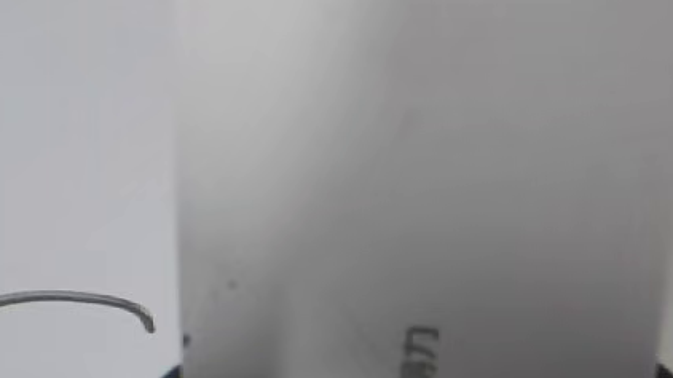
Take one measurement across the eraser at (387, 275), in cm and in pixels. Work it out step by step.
Real size: about 6.3 cm
Opposite edges: (181, 275), (664, 275)
Size in the image = 664 - 181 = 483 px
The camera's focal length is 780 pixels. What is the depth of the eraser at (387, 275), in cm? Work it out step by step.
Distance from the camera = focal length * real size / size in the image = 780 * 6.3 / 483 = 10.2 cm
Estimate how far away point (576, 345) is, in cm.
10.3
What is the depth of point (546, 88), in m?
0.097
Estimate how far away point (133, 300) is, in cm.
21.9
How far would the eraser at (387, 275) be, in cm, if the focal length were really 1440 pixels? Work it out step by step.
Distance from the camera = focal length * real size / size in the image = 1440 * 6.3 / 483 = 18.8 cm
